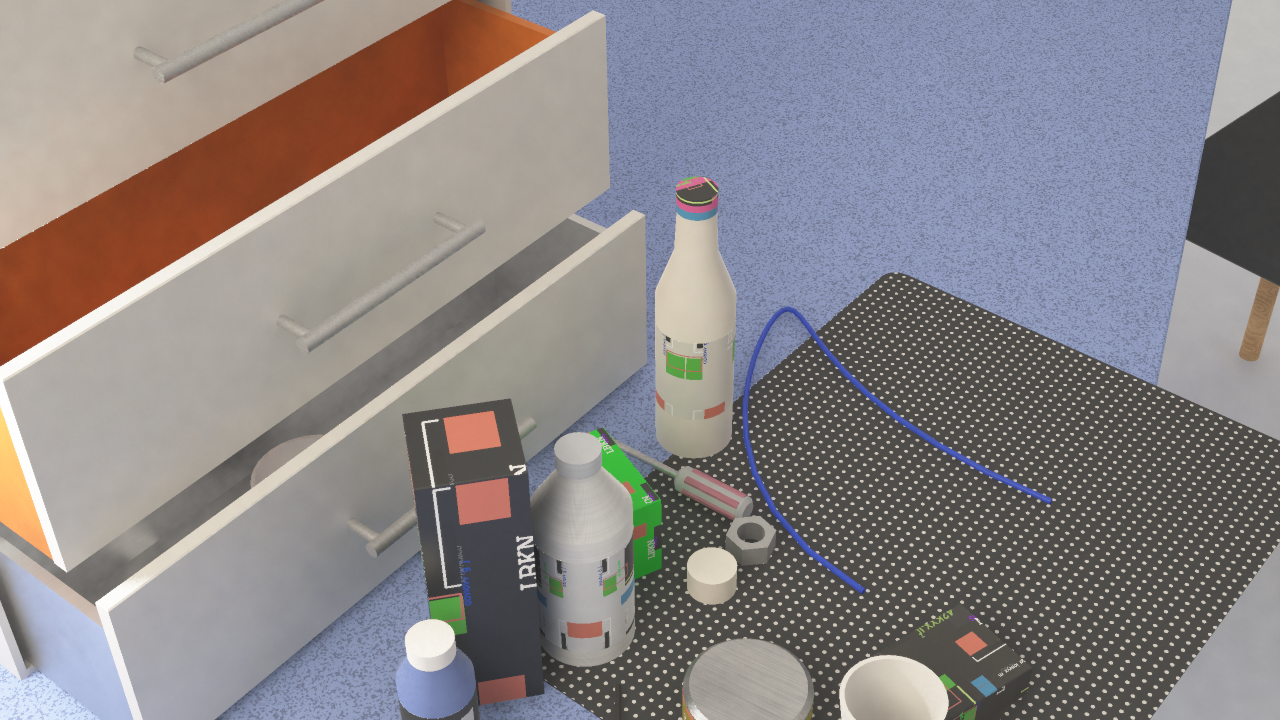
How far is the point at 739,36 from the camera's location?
180.0 centimetres

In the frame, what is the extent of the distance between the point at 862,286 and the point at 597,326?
290 millimetres

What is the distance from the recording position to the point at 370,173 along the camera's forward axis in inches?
41.51

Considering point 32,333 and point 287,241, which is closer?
point 287,241

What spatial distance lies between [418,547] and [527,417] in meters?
0.124

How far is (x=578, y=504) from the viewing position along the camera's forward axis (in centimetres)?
105.3

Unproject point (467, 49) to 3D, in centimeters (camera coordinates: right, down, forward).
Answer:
(-13.4, -24.1, 129.0)

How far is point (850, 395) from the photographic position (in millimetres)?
1345

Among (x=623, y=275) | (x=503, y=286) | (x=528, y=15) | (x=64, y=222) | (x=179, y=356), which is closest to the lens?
(x=179, y=356)

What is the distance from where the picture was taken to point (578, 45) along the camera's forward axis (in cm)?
117.7

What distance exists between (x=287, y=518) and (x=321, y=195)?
0.690ft

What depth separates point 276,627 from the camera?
1108 mm

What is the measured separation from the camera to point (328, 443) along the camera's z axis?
1.079m

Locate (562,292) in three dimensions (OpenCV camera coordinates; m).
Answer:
(-0.057, -0.050, 1.224)

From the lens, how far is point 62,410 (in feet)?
3.042

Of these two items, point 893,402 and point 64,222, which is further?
point 893,402

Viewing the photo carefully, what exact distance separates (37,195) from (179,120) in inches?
4.12
